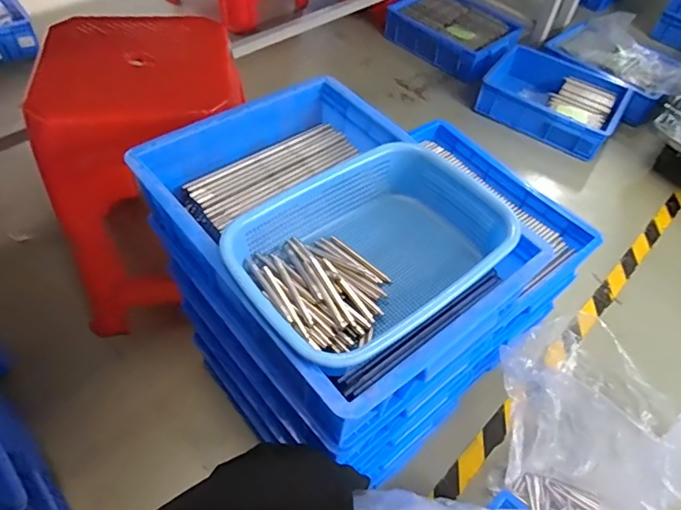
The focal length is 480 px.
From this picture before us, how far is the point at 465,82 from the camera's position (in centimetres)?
164.9

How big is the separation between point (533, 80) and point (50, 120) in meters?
1.435

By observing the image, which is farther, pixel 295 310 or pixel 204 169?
pixel 204 169

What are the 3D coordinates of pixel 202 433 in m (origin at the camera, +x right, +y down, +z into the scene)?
(-0.243, 0.314, 0.838)

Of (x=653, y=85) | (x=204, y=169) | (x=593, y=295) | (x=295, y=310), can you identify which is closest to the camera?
(x=295, y=310)

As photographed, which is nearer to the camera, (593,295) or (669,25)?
(593,295)

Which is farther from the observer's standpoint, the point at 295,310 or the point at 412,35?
the point at 412,35

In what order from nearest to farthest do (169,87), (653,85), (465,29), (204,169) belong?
(204,169) → (169,87) → (653,85) → (465,29)

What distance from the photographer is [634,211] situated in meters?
1.258

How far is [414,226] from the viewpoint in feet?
1.881

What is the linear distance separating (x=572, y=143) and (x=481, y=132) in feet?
0.861

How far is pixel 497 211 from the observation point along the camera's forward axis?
52.1 cm

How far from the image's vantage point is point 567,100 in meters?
1.494

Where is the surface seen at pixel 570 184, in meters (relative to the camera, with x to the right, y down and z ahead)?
(0.641, -0.195, 1.335)

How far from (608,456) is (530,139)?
94.9cm

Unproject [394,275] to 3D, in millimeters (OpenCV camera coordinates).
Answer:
(63, 24, 553)

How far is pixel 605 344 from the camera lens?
37.96 inches

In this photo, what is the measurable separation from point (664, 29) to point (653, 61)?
461mm

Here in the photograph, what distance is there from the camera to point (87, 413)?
875mm

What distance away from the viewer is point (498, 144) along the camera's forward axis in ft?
4.732

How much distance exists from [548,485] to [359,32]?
1510 mm

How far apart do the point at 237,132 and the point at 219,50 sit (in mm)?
214

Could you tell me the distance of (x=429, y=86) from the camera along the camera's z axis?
5.167 ft
